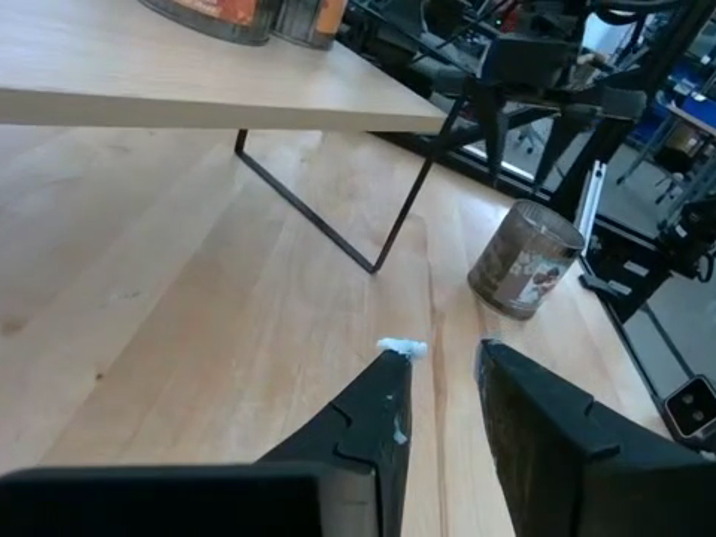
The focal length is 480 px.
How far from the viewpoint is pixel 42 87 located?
0.509 ft

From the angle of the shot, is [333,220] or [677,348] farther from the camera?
[677,348]

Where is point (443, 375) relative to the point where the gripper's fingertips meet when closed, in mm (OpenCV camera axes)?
(44, 58, 241)

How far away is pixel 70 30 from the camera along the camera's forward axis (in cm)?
19.9

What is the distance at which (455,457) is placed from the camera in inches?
11.46

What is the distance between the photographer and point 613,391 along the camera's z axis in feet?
1.367

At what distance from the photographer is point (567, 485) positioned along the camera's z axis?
0.060 metres

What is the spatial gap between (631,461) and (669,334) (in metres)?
3.150

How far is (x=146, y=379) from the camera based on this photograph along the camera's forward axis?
0.260 metres

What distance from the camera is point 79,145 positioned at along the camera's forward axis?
0.410 metres

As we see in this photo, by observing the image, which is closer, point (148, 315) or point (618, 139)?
point (148, 315)

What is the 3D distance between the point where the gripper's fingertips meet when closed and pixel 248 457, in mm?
171

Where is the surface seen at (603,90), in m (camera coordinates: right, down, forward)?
(0.197, -0.143, 0.373)

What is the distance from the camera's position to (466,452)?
0.975ft

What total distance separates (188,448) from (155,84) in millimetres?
163

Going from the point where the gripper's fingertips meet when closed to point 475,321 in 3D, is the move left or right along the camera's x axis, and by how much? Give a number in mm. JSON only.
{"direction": "right", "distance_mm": 86}

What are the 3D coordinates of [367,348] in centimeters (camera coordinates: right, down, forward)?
(0.8, 5.6, 34.2)

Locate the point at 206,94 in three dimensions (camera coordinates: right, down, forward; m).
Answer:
(-0.061, -0.071, 0.202)

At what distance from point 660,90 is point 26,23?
77.0 centimetres

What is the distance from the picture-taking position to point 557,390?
0.075 m

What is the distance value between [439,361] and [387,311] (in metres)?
0.059

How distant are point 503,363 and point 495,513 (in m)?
0.223

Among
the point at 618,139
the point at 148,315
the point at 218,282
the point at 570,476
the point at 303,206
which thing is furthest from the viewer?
the point at 618,139

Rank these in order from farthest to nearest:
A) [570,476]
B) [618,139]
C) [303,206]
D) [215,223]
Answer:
[618,139] > [303,206] > [215,223] > [570,476]

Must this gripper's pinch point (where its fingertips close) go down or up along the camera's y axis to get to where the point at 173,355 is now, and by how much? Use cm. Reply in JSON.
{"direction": "down", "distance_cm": 2.9}

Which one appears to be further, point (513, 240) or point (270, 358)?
point (513, 240)

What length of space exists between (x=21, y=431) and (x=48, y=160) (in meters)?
0.239
